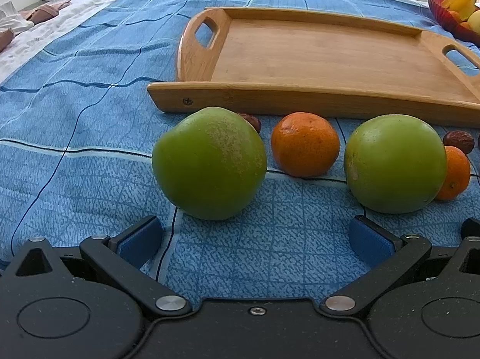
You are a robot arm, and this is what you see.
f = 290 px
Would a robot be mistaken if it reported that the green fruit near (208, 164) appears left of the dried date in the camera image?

No.

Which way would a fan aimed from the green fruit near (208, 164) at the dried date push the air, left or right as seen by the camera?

Right.

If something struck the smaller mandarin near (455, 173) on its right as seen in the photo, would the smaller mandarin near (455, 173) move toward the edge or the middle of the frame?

The middle.

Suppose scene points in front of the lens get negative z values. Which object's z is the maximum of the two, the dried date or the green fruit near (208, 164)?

The green fruit.

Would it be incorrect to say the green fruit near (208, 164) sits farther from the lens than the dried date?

Yes.

